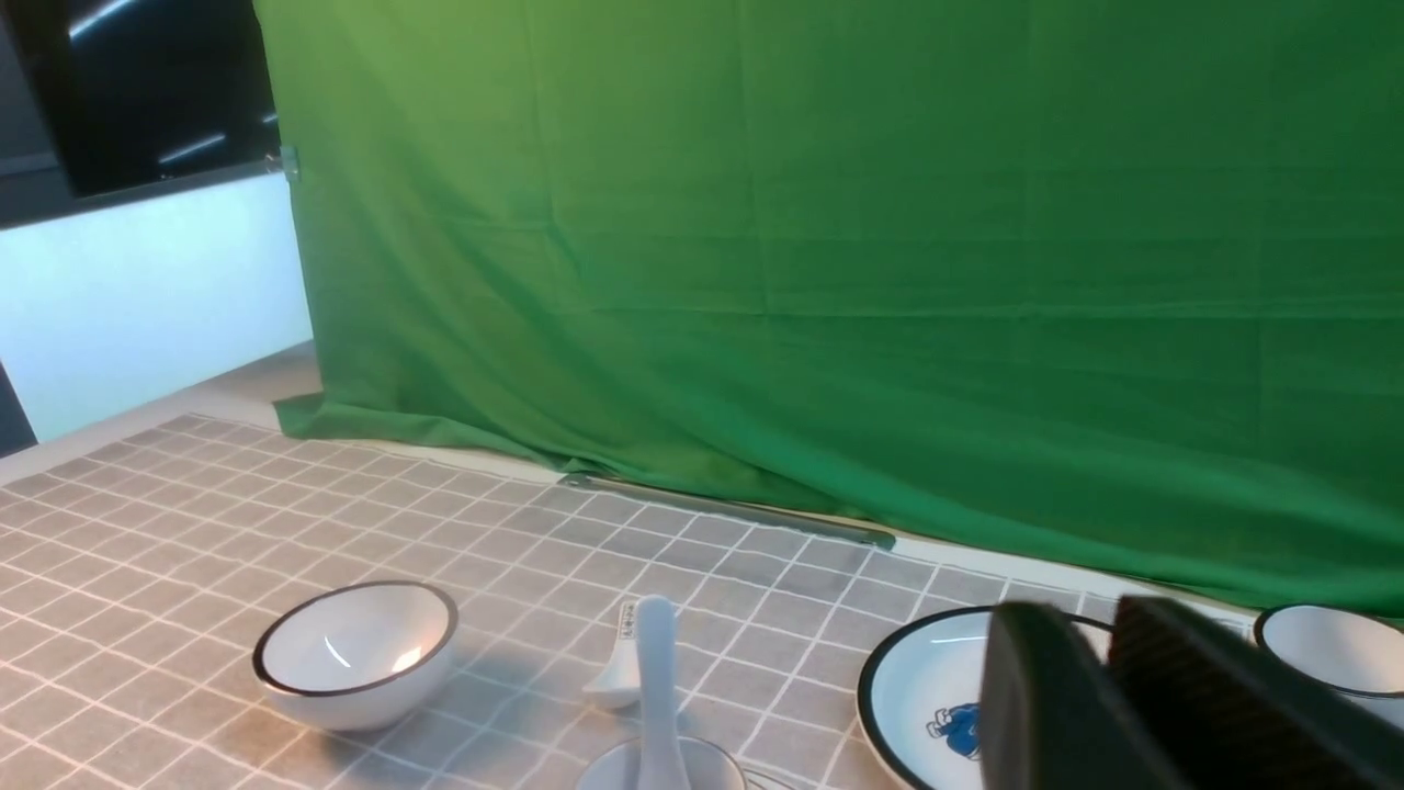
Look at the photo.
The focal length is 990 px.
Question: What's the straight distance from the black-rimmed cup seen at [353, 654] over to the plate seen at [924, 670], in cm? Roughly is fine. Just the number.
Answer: 34

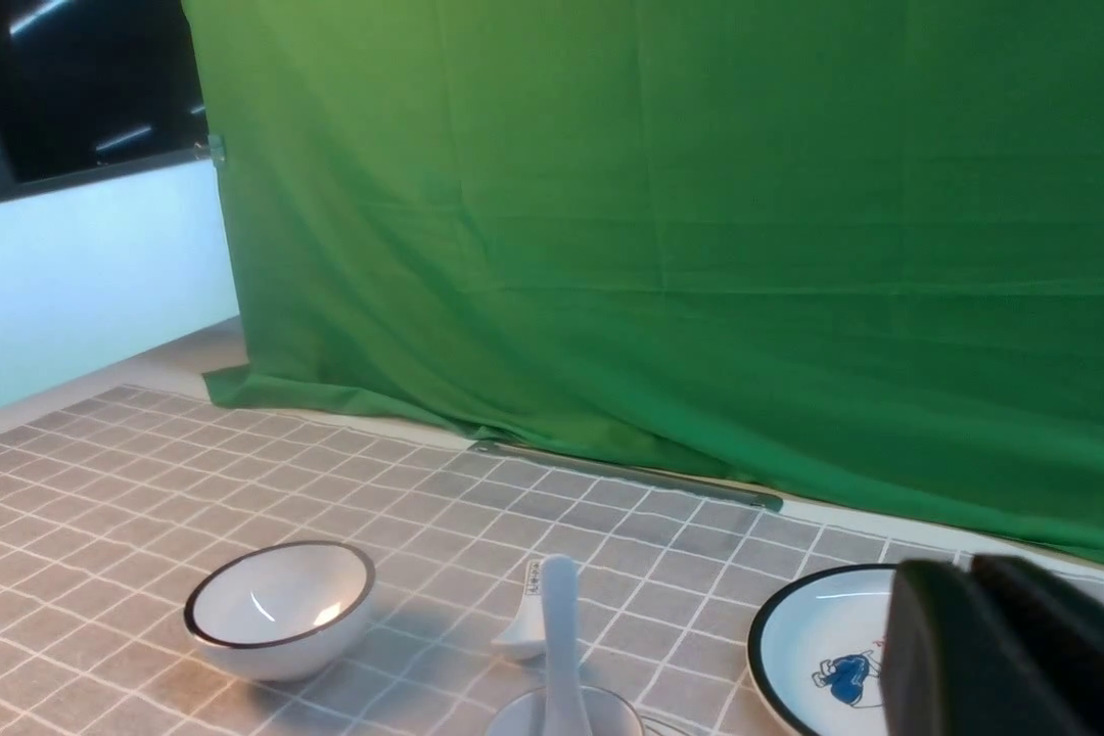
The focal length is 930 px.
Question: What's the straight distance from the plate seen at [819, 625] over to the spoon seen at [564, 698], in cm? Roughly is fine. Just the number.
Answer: 22

